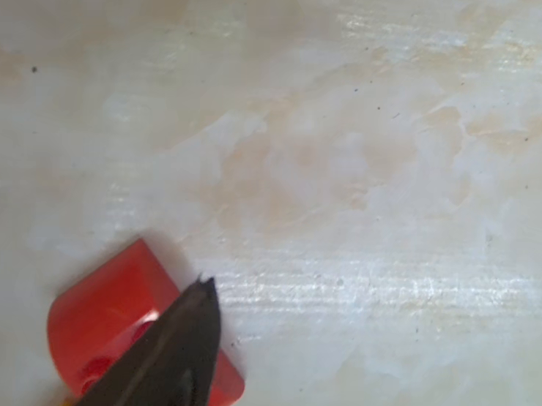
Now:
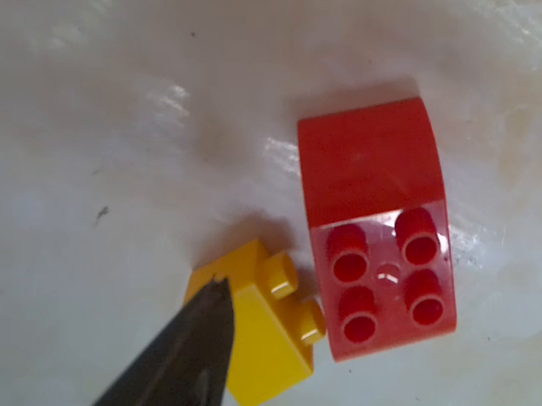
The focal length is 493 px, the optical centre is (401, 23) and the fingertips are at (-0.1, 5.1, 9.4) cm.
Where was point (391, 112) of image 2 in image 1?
[118, 260]
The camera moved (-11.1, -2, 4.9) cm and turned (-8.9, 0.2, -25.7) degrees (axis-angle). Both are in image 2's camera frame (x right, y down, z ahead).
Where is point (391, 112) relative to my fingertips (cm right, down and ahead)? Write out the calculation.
Match in image 1: (118, 260)
Lens distortion: small
With the camera's turn undone = (118, 260) rotated by (8.9, -0.2, 25.7) degrees = (71, 37)
Parallax in x = 71 - 391 = -320 px
Pixels from centre = 71 - 401 = -330 px
Depth = (focal length * move right - pixels from centre * move ahead) / parallax = (493 * (-11.1) - (-330) * 4.9) / (-320) = (-5472.3 - (-1617)) / (-320) = -3855.3 / (-320) = 12.0 cm
Right of the camera ~ -0.2 cm
Down from the camera ~ 2.0 cm
From the fingertips = (right, down, depth) - fingertips = (-0.2, 2.0, 12.0) - (-0.1, 5.1, 9.4) = (-0.1, -3.1, 2.6) cm
Between the fingers? no
